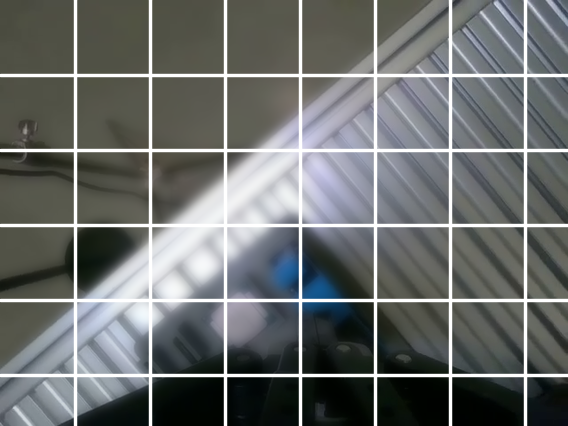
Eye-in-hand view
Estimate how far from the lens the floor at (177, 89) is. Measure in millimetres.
1162
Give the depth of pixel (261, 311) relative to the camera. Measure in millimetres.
327
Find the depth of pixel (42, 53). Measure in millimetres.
1189
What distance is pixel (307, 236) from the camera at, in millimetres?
339
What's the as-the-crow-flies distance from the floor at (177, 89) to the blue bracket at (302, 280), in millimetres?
1132
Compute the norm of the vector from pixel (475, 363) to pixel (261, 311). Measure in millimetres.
215
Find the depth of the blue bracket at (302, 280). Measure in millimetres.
194
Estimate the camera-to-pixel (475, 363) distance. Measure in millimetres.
340
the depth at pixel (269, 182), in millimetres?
346
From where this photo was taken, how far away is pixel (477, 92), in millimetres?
343
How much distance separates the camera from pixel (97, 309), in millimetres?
342
